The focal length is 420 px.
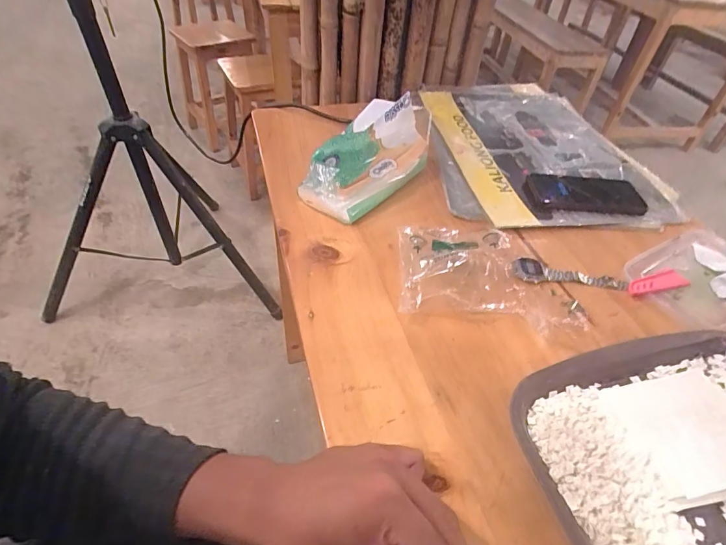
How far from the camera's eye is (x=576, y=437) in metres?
0.320

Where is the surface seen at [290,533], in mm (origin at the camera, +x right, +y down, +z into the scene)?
(-44, 158, 250)

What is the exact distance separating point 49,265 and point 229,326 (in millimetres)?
774

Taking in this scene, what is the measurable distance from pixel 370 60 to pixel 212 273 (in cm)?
100.8

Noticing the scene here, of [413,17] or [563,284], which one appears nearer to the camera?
[563,284]

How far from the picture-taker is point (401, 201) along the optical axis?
583mm

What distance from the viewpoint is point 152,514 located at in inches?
11.04

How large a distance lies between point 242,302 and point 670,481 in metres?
1.298

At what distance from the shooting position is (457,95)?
0.848m

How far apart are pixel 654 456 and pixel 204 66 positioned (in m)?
2.746

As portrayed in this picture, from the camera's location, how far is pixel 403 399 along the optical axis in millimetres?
363

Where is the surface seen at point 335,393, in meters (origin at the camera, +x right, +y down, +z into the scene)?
(-0.024, 0.106, 0.364)

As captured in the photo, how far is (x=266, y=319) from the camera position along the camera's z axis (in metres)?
1.376

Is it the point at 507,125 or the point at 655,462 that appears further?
the point at 507,125

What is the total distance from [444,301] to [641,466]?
0.208m

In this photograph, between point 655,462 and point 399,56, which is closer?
point 655,462

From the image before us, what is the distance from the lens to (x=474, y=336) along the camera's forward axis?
0.415m

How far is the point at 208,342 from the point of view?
1.334m

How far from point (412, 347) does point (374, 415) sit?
0.081 meters

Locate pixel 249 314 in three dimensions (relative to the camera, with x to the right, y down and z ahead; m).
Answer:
(-0.376, 0.140, 1.395)

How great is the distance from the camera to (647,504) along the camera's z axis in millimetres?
284

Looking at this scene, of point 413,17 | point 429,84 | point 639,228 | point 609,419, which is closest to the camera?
point 609,419

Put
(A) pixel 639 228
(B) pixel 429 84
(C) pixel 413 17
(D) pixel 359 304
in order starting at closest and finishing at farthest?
(D) pixel 359 304 < (A) pixel 639 228 < (C) pixel 413 17 < (B) pixel 429 84
